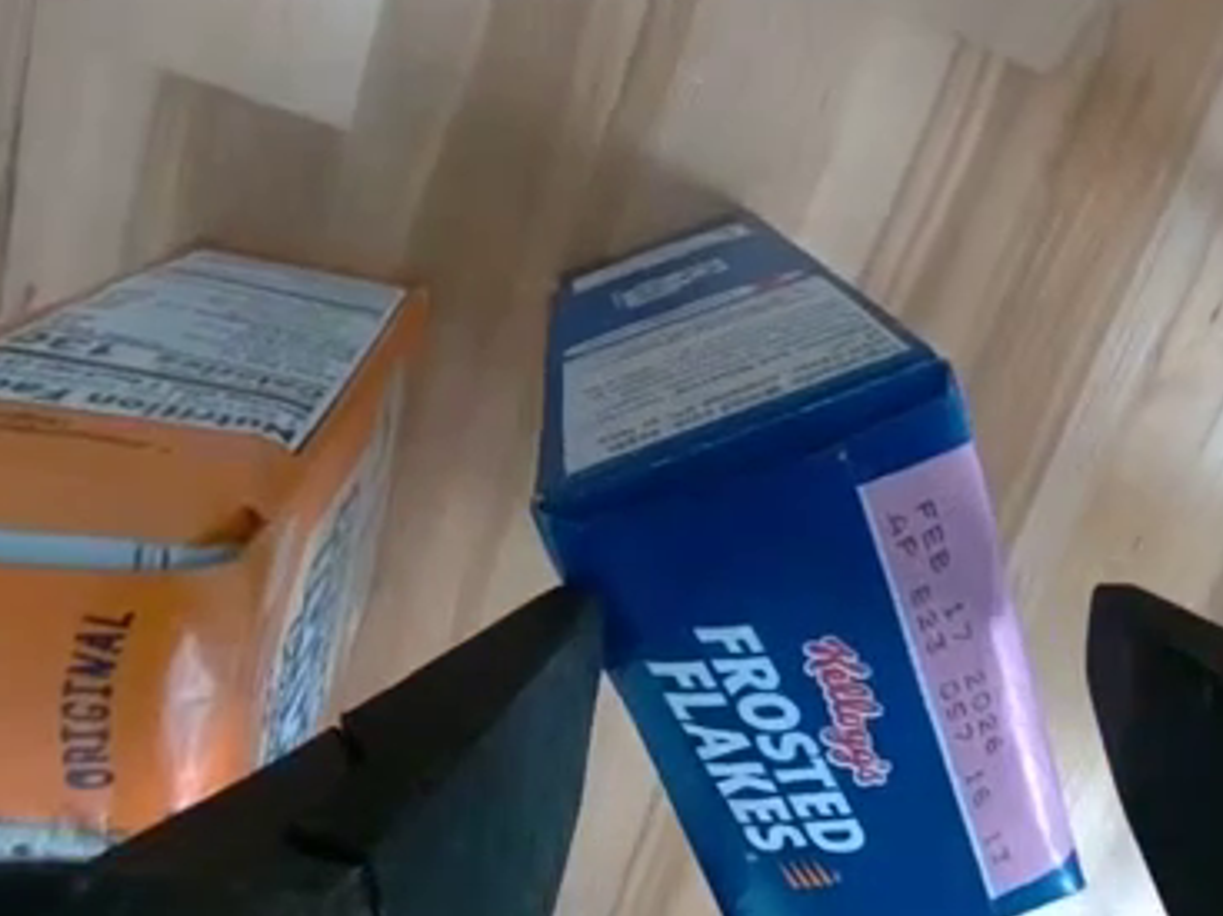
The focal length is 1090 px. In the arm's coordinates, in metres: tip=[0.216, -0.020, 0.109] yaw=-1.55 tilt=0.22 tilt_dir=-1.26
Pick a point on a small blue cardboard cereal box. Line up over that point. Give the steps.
Small blue cardboard cereal box: pixel (764, 497)
Spot straight below the gripper: (844, 614)
Error right in the picture ~ -0.009 m
Error up in the picture ~ 0.012 m
Picture right, in the arm's axes = (cos(yaw), sin(yaw)) = (cos(-1.55), sin(-1.55)) = (0.021, -1.000)
Picture up, in the arm's axes = (-sin(yaw), cos(yaw)) = (1.000, 0.021)
Move = error right * picture right + error up * picture up = -0.009 * (0.021, -1.000) + 0.012 * (1.000, 0.021) = (0.012, 0.009) m
Target = tip + move = (0.216, -0.020) + (0.012, 0.009) = (0.228, -0.011) m
Length of the move = sqrt(0.012**2 + 0.009**2) = 0.015 m
Lined up already (within 0.02 m)? 0.015 < 0.02, so yes
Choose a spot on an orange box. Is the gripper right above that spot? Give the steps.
Orange box: pixel (68, 514)
Spot straight below the gripper: (844, 614)
Error right in the picture ~ -0.070 m
Error up in the picture ~ 0.016 m
Picture right, in the arm's axes = (cos(yaw), sin(yaw)) = (cos(-1.55), sin(-1.55)) = (0.021, -1.000)
Picture up, in the arm's axes = (-sin(yaw), cos(yaw)) = (1.000, 0.021)
Move = error right * picture right + error up * picture up = -0.070 * (0.021, -1.000) + 0.016 * (1.000, 0.021) = (0.015, 0.070) m
Target = tip + move = (0.216, -0.020) + (0.015, 0.070) = (0.231, 0.050) m
Length of the move = sqrt(0.015**2 + 0.070**2) = 0.072 m
Lined up (within 0.02 m)? 0.072 >= 0.02, so no
